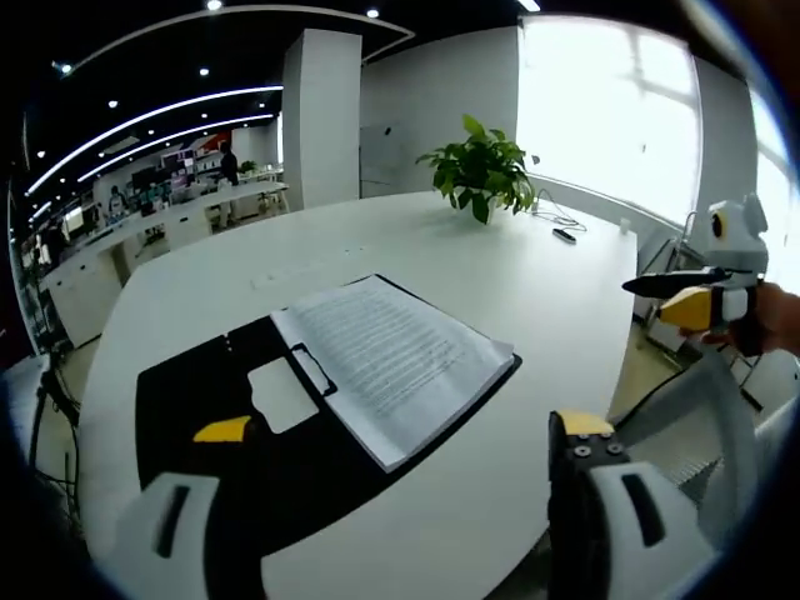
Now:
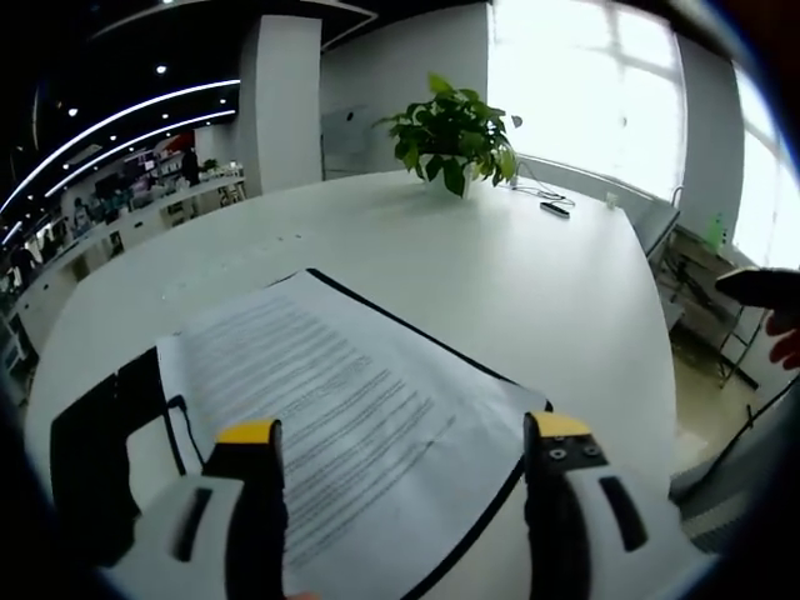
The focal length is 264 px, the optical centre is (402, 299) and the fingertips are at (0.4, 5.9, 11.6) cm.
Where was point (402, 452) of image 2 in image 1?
[440, 363]
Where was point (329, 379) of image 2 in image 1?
[402, 332]
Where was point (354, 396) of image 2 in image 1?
[416, 340]
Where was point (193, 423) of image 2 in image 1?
[317, 356]
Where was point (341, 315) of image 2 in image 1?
[405, 303]
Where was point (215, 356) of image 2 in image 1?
[325, 322]
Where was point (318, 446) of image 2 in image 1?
[398, 360]
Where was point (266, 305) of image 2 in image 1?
[353, 295]
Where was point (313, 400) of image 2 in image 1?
[394, 341]
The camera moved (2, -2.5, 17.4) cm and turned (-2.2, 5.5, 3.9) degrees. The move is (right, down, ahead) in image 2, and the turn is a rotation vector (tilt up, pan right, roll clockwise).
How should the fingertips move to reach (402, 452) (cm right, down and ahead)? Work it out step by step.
Same point in image 1: (440, 363)
Lens distortion: too large to triangulate
Depth: about 13.0 cm
Right of the camera: about 0.0 cm
Down from the camera: about 8.6 cm
From the fingertips = (right, down, depth) - fingertips = (0.0, 8.6, 13.0) - (0.4, 5.9, 11.6) = (-0.4, 2.7, 1.4) cm
Would the fingertips close on that exact spot? no
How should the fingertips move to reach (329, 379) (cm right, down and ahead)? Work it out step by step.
Same point in image 1: (402, 332)
Lens distortion: too large to triangulate
Depth: about 17.4 cm
Right of the camera: about -5.1 cm
Down from the camera: about 5.6 cm
From the fingertips = (right, down, depth) - fingertips = (-5.1, 5.6, 17.4) - (0.4, 5.9, 11.6) = (-5.5, -0.3, 5.8) cm
Would the fingertips close on that exact spot? no
